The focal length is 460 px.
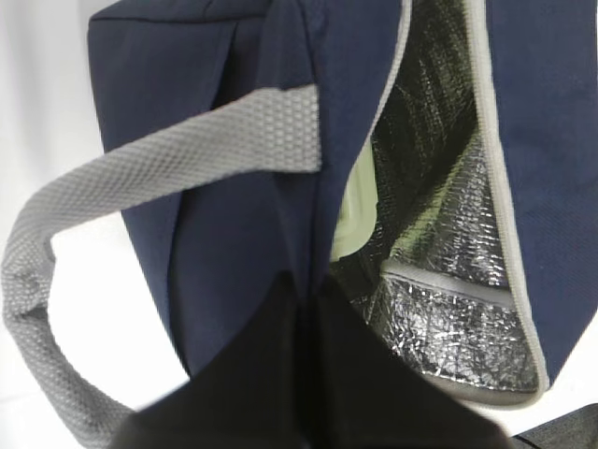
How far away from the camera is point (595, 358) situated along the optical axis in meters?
0.336

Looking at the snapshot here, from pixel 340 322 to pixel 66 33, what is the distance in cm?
18.9

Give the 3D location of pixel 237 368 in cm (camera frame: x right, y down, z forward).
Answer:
(-1.0, 2.5, 7.3)

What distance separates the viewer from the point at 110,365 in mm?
277

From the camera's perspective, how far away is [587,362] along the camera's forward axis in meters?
0.334

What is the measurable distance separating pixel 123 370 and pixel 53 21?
0.195 m

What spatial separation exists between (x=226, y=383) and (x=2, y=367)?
26.4 centimetres

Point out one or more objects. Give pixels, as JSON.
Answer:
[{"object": "green lid", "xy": [354, 210]}]

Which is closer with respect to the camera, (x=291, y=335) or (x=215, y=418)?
(x=215, y=418)

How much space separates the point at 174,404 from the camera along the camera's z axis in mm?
61

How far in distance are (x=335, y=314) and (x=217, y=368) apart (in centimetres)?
3.0

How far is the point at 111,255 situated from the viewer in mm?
260

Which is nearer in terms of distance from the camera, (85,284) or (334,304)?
(334,304)

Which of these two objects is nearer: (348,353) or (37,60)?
(348,353)

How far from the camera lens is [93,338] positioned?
10.72 inches

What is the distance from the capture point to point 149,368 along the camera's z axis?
0.282 metres

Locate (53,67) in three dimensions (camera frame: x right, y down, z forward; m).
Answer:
(-0.111, -0.064, 0.210)

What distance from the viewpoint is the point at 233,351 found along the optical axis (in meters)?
0.079
